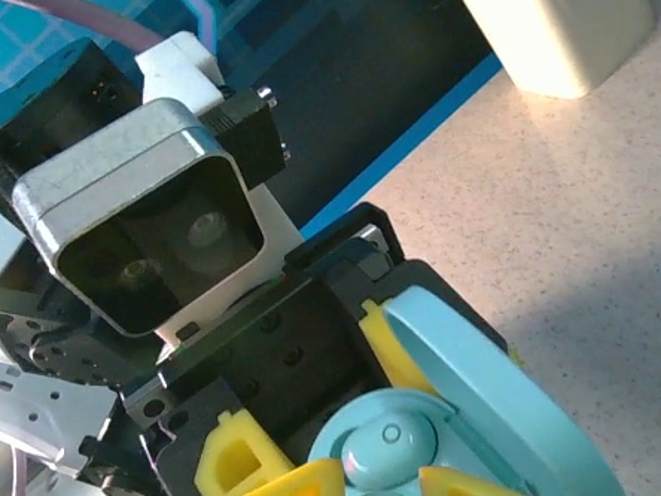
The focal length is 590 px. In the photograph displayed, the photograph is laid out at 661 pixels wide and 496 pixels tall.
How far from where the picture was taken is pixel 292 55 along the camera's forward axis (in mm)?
683

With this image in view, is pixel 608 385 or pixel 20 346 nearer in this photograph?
pixel 20 346

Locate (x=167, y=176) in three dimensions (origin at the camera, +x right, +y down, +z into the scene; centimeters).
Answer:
(-3.3, -1.5, 12.4)

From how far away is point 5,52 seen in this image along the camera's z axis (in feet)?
1.964

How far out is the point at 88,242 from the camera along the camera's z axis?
0.398 ft

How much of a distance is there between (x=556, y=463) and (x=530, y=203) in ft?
1.461

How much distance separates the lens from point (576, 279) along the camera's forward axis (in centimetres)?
42.4

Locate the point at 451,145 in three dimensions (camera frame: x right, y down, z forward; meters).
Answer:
(0.137, -0.115, 0.653)

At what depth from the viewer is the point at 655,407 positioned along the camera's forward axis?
12.81 inches

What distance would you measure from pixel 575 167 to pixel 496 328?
0.170 metres

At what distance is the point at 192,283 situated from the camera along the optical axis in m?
0.146

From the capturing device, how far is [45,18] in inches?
23.49

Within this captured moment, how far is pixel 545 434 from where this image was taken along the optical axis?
95 mm

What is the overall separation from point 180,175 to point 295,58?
596 mm

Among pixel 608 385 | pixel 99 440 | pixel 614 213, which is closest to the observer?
pixel 608 385

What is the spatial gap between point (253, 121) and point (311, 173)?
612mm

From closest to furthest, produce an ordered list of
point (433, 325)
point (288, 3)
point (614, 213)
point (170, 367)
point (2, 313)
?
point (433, 325) → point (170, 367) → point (2, 313) → point (614, 213) → point (288, 3)

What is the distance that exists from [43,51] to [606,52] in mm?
548

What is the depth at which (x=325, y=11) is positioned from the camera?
0.674 meters

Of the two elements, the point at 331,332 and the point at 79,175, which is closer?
the point at 79,175

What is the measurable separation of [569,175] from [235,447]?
0.443 meters

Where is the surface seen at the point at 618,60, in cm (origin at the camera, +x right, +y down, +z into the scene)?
(27.8, -18.2, 54.9)

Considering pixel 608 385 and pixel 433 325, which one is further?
pixel 608 385
